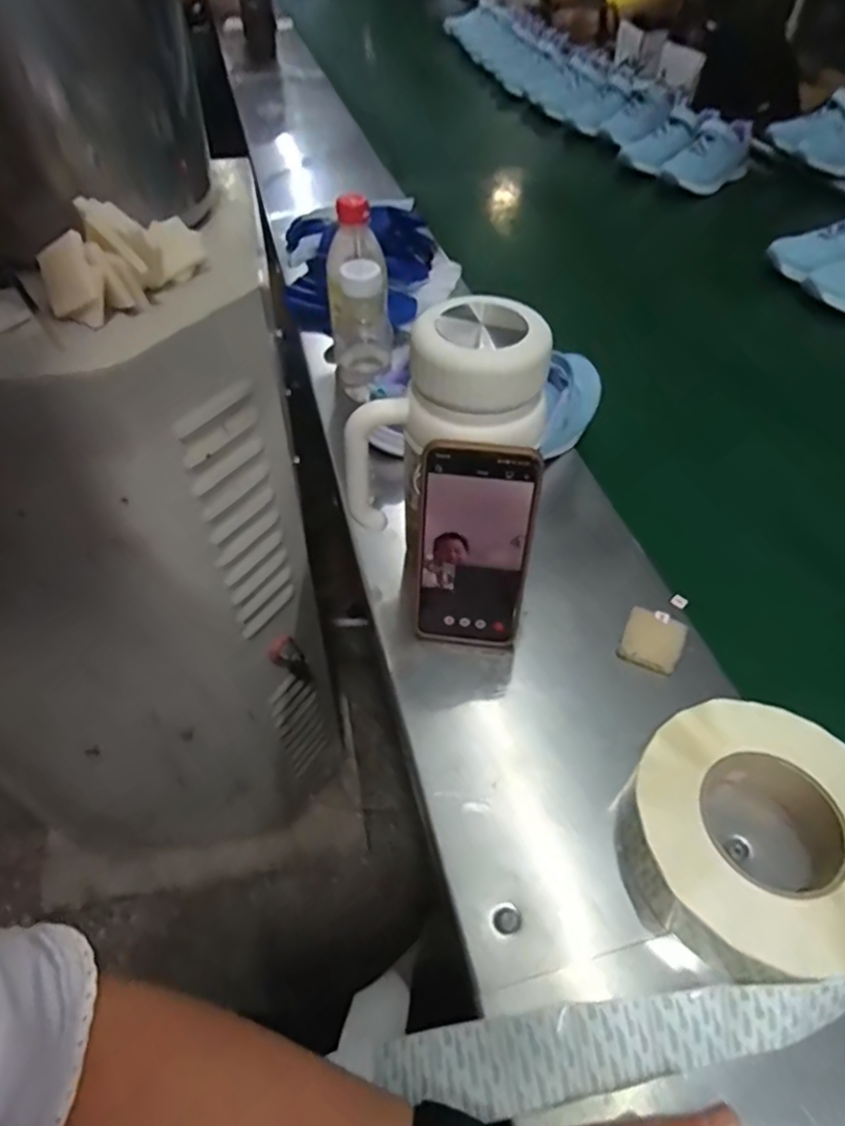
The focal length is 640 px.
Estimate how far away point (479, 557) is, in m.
0.439
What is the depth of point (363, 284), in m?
0.609
